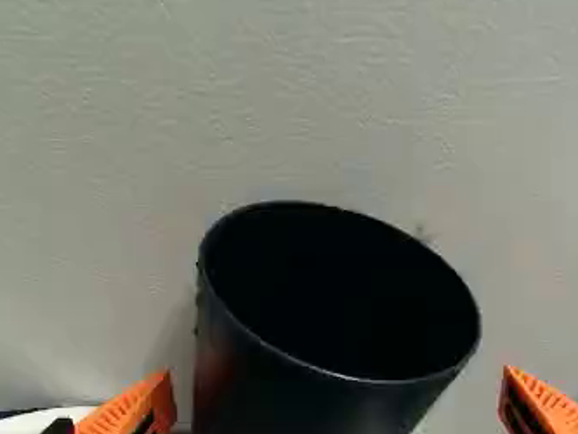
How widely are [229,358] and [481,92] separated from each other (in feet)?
0.42

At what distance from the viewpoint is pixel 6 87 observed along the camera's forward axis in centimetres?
15.4

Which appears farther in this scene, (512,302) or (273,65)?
(512,302)

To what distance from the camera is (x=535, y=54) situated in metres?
0.15

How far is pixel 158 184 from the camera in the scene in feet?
0.56

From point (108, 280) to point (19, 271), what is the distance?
35mm

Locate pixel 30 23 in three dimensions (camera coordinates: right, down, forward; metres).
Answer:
(-0.078, -0.058, 0.145)

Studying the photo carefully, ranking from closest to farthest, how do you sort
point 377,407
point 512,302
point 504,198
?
point 377,407 < point 504,198 < point 512,302

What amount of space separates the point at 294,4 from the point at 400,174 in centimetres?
6.9

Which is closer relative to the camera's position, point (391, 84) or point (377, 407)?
point (377, 407)

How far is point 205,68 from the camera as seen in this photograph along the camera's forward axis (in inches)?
5.95

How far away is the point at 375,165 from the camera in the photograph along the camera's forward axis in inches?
6.56

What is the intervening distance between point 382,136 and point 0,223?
0.15m

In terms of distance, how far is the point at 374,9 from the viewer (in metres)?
0.14

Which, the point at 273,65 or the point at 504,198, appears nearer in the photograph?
the point at 273,65

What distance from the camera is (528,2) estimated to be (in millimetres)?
141

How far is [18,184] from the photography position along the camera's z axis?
169mm

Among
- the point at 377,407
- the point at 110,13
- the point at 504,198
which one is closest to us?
the point at 377,407

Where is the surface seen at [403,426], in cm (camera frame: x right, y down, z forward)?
(3.3, 6.0, 10.9)

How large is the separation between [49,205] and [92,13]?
0.07 metres

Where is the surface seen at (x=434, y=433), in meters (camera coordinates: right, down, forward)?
(0.096, 0.142, 0.249)

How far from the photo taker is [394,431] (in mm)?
108

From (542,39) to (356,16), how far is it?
6.5cm
